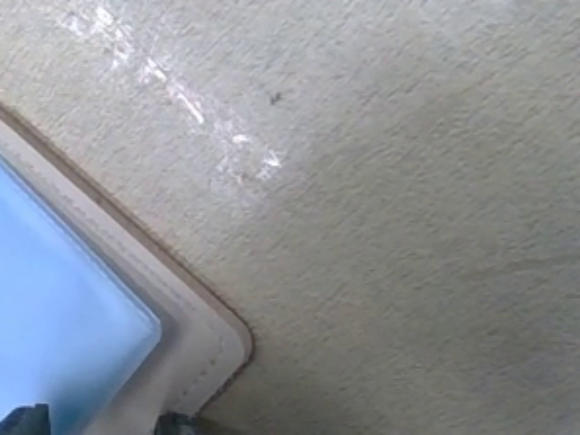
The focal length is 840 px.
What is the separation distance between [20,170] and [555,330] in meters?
0.087

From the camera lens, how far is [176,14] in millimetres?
122

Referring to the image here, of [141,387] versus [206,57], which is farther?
[141,387]

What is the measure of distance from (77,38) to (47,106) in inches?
0.51

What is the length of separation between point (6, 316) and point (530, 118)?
0.298 ft

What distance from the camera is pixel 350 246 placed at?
0.125 metres

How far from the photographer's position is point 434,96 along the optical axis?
115 mm

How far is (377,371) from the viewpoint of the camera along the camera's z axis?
0.130 meters

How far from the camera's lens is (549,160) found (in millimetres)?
113

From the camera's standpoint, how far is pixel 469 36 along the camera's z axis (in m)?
0.111

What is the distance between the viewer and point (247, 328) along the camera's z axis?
13.5 cm

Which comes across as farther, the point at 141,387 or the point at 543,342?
the point at 141,387

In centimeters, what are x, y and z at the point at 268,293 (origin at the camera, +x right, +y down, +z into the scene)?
(-0.4, 1.2, 13.2)

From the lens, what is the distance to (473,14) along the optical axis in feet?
0.362

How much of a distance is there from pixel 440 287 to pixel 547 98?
2.9cm

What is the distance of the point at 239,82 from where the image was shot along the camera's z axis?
0.123 metres

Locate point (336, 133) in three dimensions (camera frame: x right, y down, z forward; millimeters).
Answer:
(6, -11, 121)

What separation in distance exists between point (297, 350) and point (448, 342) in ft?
0.076

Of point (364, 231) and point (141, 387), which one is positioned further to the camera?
point (141, 387)

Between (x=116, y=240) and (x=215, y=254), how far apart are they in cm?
1.8

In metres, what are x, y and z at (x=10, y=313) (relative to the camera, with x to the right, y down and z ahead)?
(-0.050, 0.017, 0.143)
